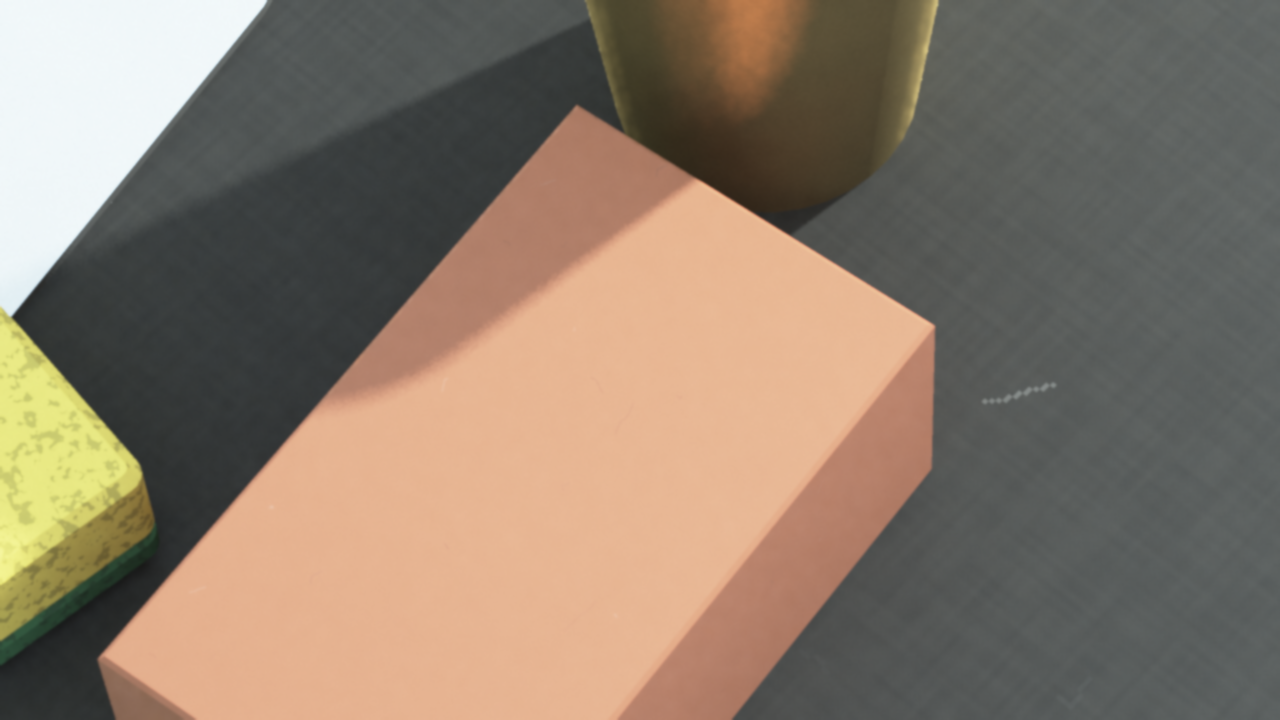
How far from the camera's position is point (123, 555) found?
0.792m

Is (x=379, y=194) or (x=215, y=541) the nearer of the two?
(x=215, y=541)

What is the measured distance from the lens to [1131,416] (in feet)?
2.644

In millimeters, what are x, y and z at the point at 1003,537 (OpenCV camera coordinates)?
(57, 28, 797)

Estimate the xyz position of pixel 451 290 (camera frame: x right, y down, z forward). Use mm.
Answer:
(-28, -10, 767)

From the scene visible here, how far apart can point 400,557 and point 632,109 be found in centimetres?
10.3

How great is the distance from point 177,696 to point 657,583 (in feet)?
0.234

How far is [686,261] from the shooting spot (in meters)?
0.768

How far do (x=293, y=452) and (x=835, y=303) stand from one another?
84 mm

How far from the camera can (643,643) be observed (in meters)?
0.737

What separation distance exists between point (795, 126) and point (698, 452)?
70mm

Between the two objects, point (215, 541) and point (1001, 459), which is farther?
point (1001, 459)

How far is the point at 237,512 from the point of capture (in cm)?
75.0

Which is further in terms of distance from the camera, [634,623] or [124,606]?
[124,606]

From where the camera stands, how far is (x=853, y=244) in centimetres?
82.3

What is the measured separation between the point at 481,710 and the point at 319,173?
0.132m

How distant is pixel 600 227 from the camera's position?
0.771 metres

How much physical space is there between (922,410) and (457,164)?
0.324 feet

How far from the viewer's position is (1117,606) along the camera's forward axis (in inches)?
31.11

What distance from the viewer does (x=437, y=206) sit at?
830 mm

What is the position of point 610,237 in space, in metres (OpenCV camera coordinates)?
(-0.004, -0.019, 0.770)
